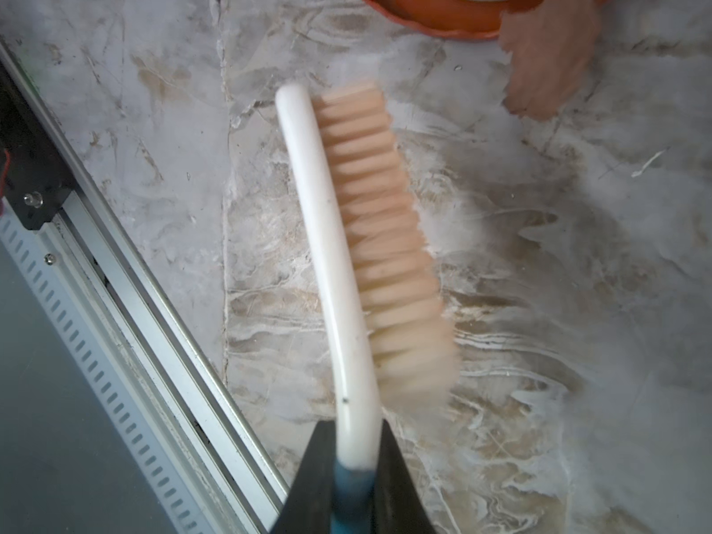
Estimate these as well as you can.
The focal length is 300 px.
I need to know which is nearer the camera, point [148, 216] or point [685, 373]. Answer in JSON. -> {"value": "point [685, 373]"}
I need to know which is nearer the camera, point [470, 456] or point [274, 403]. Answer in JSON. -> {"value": "point [470, 456]"}
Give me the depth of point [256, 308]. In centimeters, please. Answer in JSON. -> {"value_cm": 22.9}
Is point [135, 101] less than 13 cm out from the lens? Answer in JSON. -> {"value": false}
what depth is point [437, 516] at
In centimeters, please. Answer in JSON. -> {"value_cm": 21.1}
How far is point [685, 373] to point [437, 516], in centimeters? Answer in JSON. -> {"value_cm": 17.0}
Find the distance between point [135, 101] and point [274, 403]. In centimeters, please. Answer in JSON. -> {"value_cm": 24.9}
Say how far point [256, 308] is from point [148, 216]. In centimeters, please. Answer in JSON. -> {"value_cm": 11.9}
